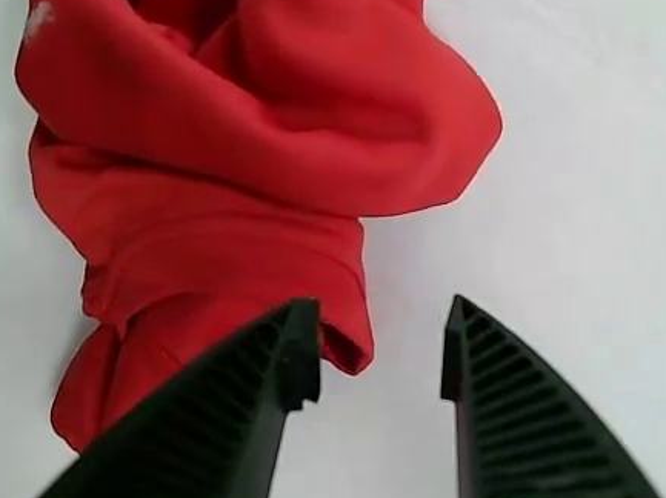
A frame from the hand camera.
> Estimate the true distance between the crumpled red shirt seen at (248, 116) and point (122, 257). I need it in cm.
6.8 cm
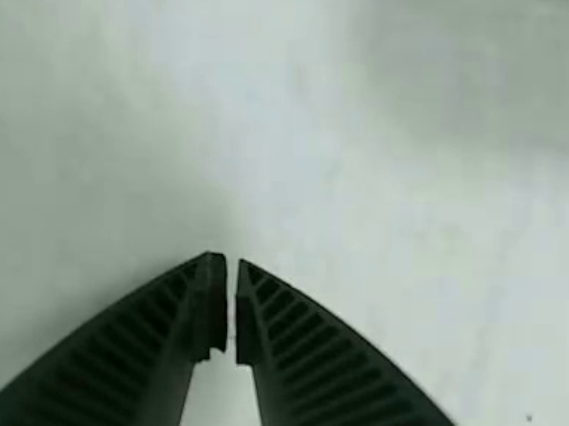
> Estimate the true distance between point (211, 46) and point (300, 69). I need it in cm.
1.7 cm
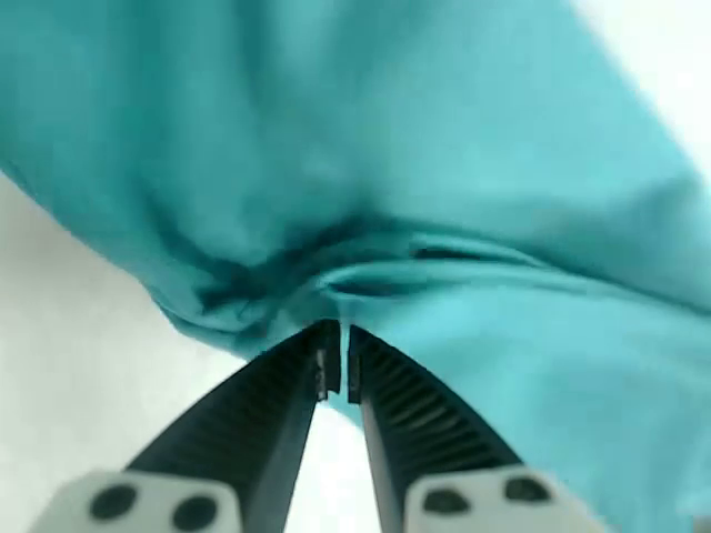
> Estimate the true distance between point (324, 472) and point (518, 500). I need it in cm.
13.2 cm
